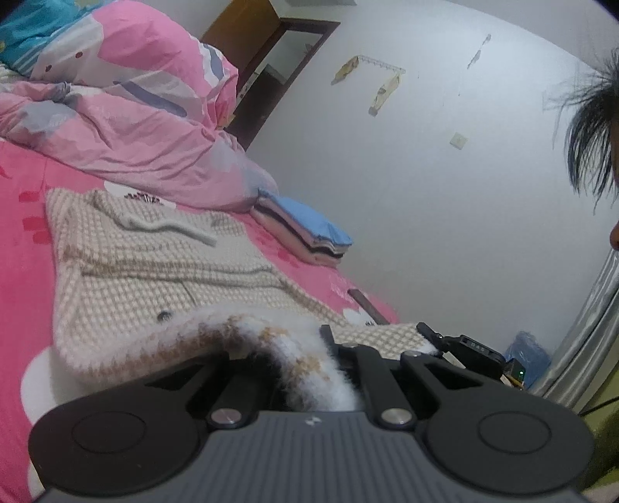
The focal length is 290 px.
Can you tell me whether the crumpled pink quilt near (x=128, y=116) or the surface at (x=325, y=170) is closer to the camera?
the crumpled pink quilt near (x=128, y=116)
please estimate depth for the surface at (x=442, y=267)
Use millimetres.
1457 millimetres
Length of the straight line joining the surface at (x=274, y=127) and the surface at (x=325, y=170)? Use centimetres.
66.5 centimetres
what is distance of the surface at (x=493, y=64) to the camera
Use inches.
51.1 inches
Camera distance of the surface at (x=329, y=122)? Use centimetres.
187.2 centimetres
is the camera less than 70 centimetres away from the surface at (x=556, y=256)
no
